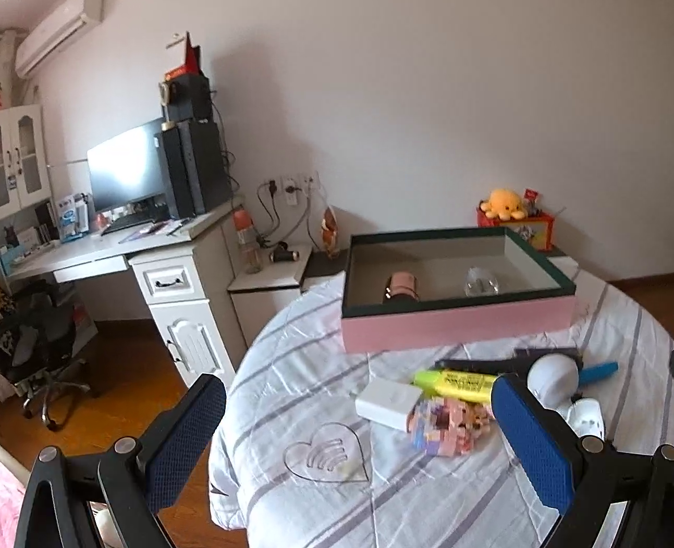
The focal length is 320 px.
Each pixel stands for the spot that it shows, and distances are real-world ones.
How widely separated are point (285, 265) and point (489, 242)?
92.7cm

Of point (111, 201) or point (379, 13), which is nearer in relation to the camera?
point (379, 13)

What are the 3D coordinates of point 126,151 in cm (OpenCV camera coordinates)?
(-99.4, -57.7, 119.4)

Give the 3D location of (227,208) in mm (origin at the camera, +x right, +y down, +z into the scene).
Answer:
(-454, -271, 1255)

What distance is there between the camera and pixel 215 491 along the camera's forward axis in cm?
29.5

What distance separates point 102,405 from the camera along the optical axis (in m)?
1.171

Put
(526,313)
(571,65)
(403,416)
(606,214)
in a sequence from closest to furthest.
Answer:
(403,416) < (526,313) < (571,65) < (606,214)

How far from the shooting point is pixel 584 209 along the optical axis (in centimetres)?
131.1

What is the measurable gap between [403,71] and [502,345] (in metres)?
1.273

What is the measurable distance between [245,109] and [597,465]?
151.4 centimetres

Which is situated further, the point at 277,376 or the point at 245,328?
the point at 245,328

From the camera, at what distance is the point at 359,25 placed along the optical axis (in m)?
1.082

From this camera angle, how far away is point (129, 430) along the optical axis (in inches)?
41.32

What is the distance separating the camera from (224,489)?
0.287 m

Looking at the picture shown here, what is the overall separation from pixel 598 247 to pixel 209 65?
223.8 centimetres

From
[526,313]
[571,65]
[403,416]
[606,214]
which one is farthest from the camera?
[606,214]

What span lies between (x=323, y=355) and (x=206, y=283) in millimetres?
836

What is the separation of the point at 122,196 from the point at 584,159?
2.310m

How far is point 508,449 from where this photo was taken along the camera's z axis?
195mm

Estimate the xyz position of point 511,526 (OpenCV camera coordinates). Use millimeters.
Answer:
(111, 164, 136)

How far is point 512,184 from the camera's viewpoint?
131.2 centimetres

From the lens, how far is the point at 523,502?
149 millimetres

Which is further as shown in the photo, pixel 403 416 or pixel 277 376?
pixel 277 376
